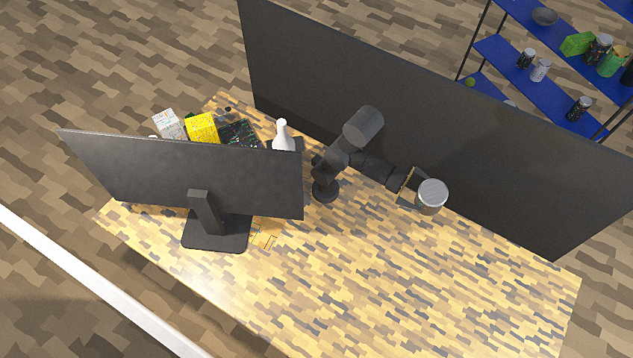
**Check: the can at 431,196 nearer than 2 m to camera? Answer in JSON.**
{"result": true}

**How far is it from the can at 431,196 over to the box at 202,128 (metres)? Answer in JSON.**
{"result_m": 0.81}

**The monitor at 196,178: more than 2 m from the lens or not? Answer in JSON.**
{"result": false}

